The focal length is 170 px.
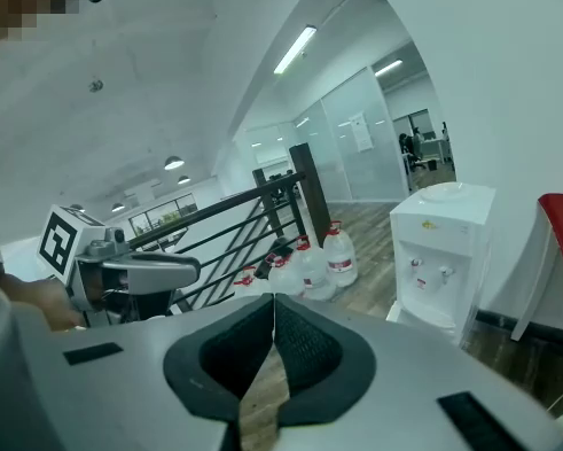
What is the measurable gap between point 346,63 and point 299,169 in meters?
2.50

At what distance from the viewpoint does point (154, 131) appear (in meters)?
3.28

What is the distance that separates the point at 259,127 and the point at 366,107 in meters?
2.43

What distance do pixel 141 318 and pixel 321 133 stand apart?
4.10 m

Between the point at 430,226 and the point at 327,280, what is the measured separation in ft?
3.60

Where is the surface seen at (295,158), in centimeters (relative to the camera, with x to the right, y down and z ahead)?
(13.9, -64.7, 160.5)

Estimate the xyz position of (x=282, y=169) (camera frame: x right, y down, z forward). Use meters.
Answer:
(0.036, -1.418, 4.208)

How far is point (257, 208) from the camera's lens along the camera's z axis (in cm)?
302.0

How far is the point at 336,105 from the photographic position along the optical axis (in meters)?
2.87

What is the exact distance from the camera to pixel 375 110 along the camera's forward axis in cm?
234.7

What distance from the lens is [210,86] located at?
2.42 metres

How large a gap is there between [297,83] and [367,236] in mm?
3631

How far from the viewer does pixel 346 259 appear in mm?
1376

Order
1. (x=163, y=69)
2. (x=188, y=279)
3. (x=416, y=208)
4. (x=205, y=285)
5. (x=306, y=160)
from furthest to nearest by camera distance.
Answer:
(x=163, y=69)
(x=306, y=160)
(x=205, y=285)
(x=416, y=208)
(x=188, y=279)

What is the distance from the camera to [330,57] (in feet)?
7.58

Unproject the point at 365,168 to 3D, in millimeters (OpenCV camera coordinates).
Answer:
(1626, -1082, 3051)

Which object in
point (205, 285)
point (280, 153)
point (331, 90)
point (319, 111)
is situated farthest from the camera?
point (280, 153)

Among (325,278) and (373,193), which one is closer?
(325,278)

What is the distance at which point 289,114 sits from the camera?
388.1 centimetres

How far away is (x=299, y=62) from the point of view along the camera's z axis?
2555 mm

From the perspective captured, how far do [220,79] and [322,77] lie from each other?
201.5 centimetres

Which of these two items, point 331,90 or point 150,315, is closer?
point 150,315

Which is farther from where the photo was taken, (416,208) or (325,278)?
(325,278)
